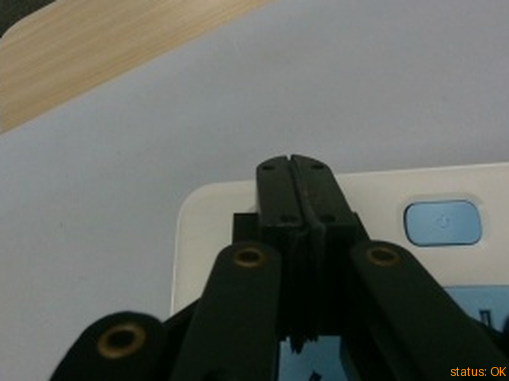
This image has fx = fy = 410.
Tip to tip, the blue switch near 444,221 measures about 18 mm.
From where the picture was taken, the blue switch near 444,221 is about 105 mm away.
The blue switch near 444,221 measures 11 mm across.
